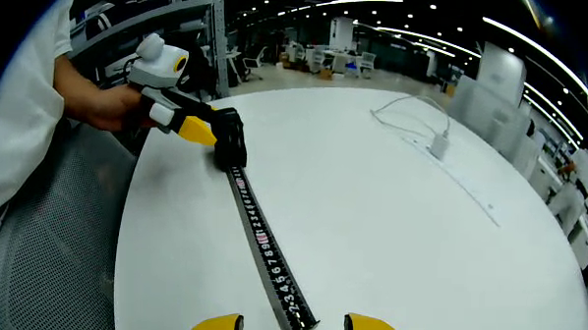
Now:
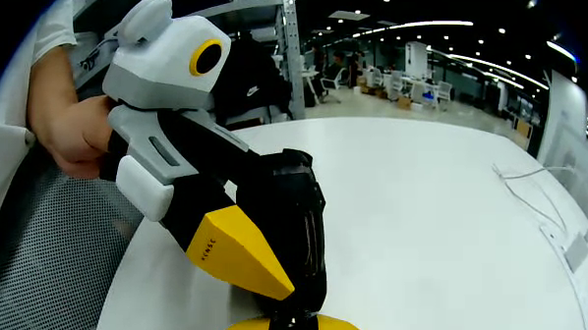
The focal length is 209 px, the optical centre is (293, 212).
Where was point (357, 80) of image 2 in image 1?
[280, 56]
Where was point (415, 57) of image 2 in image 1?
[340, 31]
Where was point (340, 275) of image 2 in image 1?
[254, 156]
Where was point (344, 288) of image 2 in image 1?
[256, 160]
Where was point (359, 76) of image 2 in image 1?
[282, 52]
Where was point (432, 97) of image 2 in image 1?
[355, 67]
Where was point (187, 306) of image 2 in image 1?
[183, 182]
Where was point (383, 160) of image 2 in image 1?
[281, 112]
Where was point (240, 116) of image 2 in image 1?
hidden
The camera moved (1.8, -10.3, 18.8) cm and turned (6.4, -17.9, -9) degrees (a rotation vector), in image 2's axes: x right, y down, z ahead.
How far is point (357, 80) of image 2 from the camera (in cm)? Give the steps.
Same point in image 1: (280, 56)
Lens distortion: too large to triangulate
Depth by eye ≈ 420.1 cm
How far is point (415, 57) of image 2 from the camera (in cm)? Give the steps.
Same point in image 1: (340, 31)
Lens distortion: too large to triangulate
Depth by eye ≈ 333.0 cm
